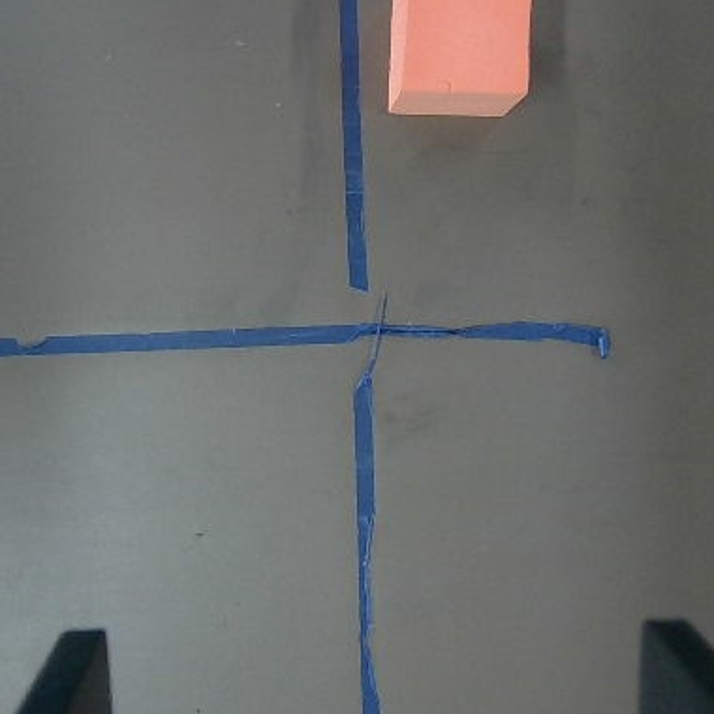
lateral correction for the block	5.9 centimeters right
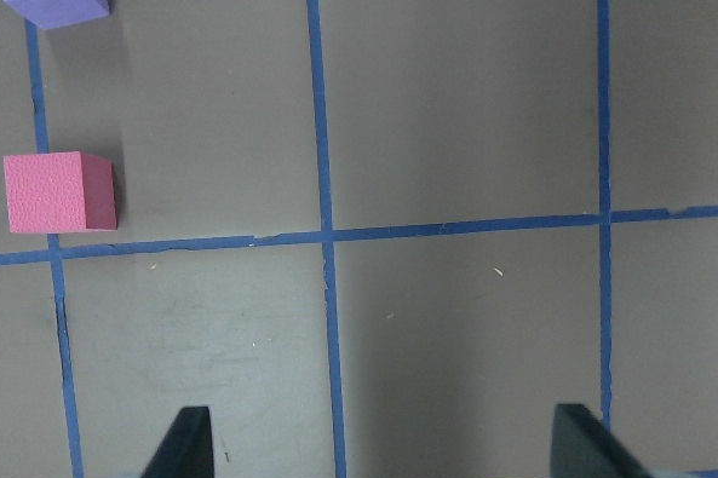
lateral correction for the block at (59,193)	23.1 centimeters left
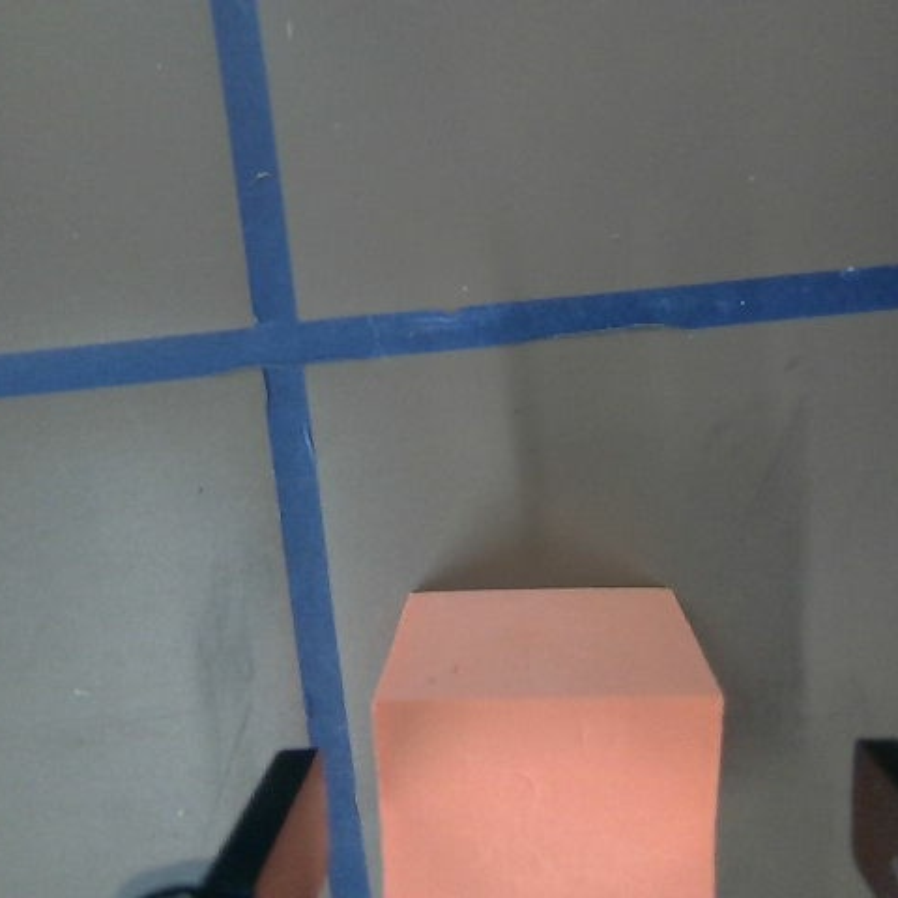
lateral correction for the block at (549,719)	0.7 centimeters left
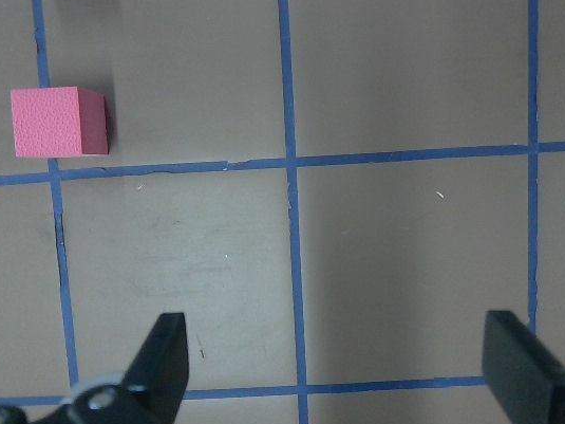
lateral correction for the block at (59,121)	22.7 centimeters left
